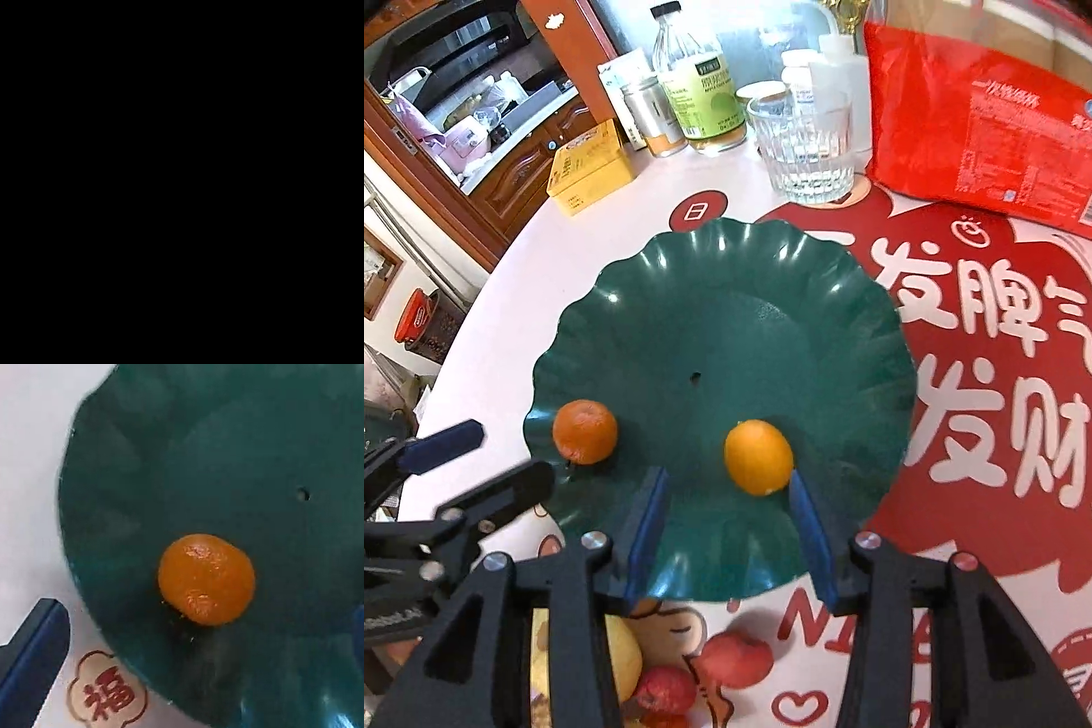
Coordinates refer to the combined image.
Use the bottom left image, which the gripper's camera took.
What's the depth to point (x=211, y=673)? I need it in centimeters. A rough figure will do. 18 centimeters, roughly.
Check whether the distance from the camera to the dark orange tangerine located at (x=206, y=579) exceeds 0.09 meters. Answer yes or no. yes
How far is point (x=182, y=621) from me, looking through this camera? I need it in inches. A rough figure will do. Somewhere near 7 inches.
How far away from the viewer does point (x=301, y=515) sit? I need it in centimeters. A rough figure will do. 21 centimeters, roughly.
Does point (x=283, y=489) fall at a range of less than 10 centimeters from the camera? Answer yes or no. no
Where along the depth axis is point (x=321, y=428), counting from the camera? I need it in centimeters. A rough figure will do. Point (x=321, y=428) sits about 23 centimeters away.
